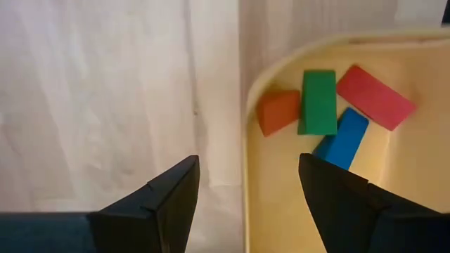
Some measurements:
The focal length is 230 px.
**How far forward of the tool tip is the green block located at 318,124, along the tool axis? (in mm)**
109 mm

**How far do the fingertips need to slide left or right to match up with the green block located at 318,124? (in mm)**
76 mm right

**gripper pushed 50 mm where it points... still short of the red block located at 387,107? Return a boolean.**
true

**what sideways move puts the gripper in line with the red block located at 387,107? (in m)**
0.143 m right

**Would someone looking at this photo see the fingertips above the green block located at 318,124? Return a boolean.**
false

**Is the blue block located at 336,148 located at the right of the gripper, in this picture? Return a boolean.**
true

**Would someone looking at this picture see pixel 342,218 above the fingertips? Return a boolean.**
false

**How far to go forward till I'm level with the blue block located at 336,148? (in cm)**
10.8 cm

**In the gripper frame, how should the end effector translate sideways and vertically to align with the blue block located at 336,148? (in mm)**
98 mm right, 39 mm down

